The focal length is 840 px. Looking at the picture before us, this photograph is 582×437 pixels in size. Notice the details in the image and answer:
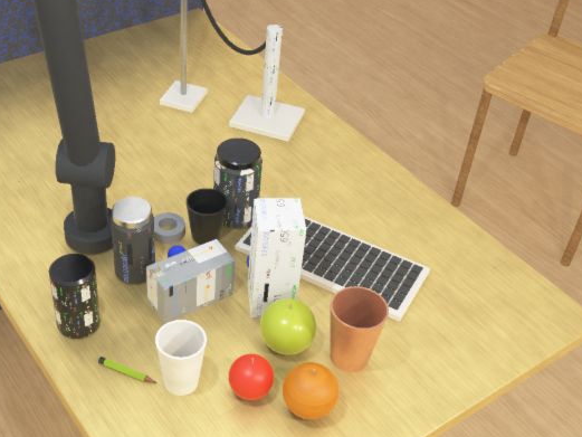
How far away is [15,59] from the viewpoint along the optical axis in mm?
1809

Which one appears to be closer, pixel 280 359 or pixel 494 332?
pixel 280 359

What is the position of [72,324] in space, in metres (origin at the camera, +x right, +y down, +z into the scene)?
(-0.323, 0.157, 1.220)

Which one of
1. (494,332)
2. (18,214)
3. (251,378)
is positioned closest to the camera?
(251,378)

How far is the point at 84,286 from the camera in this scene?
3.865 ft

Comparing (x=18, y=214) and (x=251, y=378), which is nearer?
(x=251, y=378)

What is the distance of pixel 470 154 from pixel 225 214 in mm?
1358

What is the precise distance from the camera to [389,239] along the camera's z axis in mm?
1475

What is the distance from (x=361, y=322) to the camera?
4.134 feet

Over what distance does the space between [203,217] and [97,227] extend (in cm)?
17.7

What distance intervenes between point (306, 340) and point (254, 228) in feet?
0.595

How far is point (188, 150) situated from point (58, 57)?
0.535 meters

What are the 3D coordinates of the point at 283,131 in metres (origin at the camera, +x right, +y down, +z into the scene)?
(-0.016, -0.172, 1.665)

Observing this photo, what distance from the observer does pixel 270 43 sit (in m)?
1.582

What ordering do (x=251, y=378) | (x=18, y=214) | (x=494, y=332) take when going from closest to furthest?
(x=251, y=378) < (x=494, y=332) < (x=18, y=214)

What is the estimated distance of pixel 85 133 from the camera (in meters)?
1.223

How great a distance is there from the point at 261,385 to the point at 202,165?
55.4cm

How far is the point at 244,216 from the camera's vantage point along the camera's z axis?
1.439m

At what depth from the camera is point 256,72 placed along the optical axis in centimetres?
185.0

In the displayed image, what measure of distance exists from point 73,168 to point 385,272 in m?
0.530

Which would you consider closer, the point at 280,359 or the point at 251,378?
the point at 251,378

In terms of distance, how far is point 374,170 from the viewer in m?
1.620

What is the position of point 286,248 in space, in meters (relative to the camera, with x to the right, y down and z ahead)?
(-0.007, 0.044, 1.218)
